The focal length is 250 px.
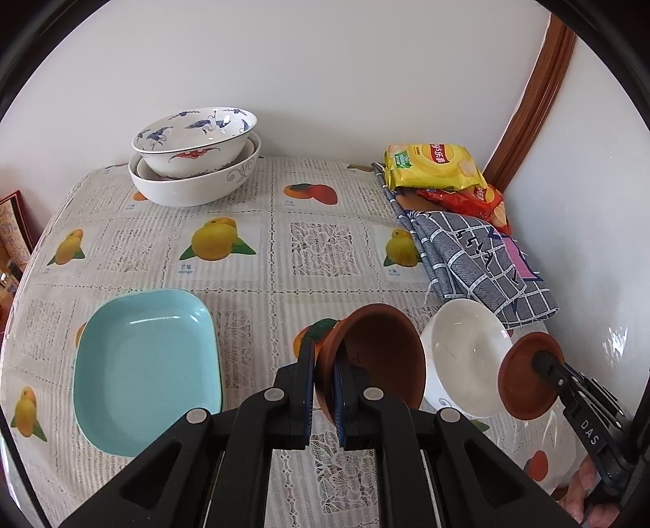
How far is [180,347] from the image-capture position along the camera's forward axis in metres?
0.190

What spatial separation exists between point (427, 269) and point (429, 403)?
0.574 feet

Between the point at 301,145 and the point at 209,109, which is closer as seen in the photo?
the point at 209,109

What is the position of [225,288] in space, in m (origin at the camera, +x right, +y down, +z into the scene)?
(-0.097, 0.006, 0.243)

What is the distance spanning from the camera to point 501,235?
0.371m

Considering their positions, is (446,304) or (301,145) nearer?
(446,304)

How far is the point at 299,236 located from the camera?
11.86 inches

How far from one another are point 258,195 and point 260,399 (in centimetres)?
31.8

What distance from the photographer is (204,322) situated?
0.608 ft

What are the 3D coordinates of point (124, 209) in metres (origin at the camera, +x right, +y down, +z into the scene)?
(-0.290, -0.108, 0.272)

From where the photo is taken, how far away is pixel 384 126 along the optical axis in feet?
1.343

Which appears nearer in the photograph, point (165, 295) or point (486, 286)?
point (165, 295)

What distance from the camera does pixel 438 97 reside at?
0.357 meters

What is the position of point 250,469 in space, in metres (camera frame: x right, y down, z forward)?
(-0.016, 0.043, 0.044)

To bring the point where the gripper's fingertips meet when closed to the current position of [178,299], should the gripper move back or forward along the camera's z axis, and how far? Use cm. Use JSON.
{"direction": "forward", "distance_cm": 6.1}

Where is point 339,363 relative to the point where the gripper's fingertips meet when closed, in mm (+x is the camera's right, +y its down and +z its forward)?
(7, -3, -37)

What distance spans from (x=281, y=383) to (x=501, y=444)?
0.969 ft

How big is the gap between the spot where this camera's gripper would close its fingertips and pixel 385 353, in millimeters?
37

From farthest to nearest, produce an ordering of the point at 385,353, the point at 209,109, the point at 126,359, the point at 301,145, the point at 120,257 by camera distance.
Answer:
the point at 301,145 > the point at 209,109 > the point at 120,257 > the point at 126,359 > the point at 385,353

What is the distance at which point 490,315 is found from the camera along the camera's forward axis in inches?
8.74

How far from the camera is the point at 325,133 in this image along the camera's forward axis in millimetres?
407

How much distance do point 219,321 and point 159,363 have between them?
0.237ft

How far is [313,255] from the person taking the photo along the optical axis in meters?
0.293

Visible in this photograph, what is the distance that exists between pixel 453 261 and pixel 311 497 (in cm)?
28.9

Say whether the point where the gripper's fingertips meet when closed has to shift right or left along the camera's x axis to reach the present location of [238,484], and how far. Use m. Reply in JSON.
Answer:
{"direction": "left", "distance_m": 0.018}

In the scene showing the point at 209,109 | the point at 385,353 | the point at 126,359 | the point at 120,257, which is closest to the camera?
the point at 385,353

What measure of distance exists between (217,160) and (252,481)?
30.9cm
